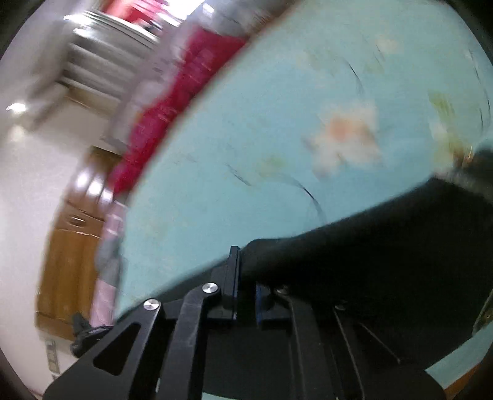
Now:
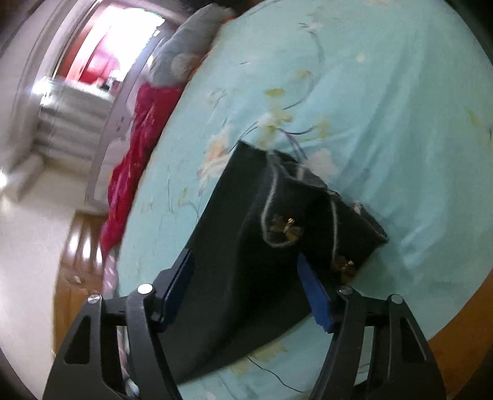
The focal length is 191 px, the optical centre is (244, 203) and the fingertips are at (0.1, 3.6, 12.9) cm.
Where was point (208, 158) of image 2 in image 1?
[327, 131]
